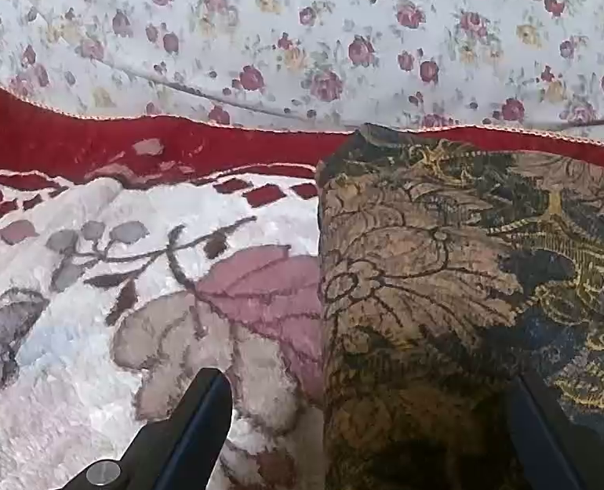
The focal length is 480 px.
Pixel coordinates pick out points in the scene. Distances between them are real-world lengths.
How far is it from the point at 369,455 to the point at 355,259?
8.5cm

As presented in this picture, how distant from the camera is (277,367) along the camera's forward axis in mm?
222

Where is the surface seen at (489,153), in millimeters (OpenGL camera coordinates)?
(108, 55, -264)

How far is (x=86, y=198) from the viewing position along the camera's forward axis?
0.346m

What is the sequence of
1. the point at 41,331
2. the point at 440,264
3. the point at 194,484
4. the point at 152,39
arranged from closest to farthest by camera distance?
the point at 194,484 < the point at 440,264 < the point at 41,331 < the point at 152,39

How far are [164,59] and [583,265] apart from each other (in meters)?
0.431

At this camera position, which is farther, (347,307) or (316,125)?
(316,125)

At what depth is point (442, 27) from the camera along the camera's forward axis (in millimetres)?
416

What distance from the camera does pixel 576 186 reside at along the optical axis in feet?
0.750

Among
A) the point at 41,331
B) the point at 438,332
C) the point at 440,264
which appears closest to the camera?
the point at 438,332

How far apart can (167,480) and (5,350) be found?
21.3cm

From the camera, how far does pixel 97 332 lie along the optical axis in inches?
9.76

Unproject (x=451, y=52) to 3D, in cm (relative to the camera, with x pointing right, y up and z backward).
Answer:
(13.8, 18.6, -42.1)

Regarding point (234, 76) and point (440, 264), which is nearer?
point (440, 264)

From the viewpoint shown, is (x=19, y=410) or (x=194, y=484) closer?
(x=194, y=484)

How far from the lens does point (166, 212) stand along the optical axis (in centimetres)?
33.7

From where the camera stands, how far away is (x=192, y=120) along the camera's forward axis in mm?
474

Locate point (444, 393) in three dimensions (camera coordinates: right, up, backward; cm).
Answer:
(4.7, -4.9, -15.0)

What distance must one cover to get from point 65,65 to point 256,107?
0.235m

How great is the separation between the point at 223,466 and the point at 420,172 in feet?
0.577

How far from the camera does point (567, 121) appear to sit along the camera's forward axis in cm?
42.2

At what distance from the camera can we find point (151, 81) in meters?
0.472

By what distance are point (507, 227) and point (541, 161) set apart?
0.072 meters
